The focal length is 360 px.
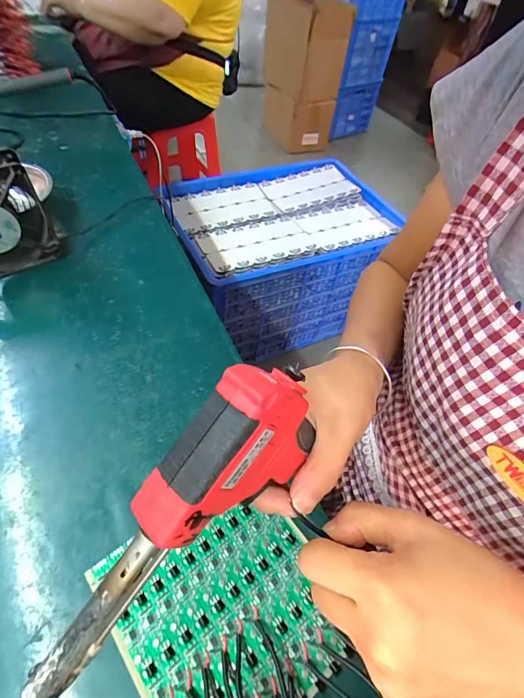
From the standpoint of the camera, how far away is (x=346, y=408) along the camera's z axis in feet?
0.733

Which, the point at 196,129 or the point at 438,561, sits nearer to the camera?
the point at 438,561

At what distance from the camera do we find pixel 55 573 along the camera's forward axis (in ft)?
0.881

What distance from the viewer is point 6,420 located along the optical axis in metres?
0.334

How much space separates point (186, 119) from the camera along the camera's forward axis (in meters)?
1.346

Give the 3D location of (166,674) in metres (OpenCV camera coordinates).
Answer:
(-0.062, 0.212, 0.239)

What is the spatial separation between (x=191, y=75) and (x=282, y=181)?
1.448 feet

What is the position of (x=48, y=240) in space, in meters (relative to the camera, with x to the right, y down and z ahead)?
(-0.257, -0.131, 0.439)

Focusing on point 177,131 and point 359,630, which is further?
point 177,131

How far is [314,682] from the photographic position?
23.9cm

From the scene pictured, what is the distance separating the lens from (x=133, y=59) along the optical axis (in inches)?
44.04

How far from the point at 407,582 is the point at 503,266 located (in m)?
0.185

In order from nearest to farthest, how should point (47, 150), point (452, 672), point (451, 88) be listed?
point (452, 672) → point (451, 88) → point (47, 150)

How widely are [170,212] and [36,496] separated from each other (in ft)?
2.988

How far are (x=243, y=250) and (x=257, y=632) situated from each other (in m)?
0.865

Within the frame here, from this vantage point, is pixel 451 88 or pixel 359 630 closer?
pixel 359 630

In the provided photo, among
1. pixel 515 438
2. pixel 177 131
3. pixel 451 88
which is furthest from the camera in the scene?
pixel 177 131

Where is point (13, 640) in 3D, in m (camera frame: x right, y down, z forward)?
(-0.167, 0.196, 0.246)

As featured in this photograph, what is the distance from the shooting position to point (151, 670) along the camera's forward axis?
0.785ft

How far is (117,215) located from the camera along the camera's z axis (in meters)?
0.516

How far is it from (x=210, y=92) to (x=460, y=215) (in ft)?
4.480

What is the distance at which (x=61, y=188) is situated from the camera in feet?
1.790

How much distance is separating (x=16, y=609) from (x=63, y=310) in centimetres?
27.8
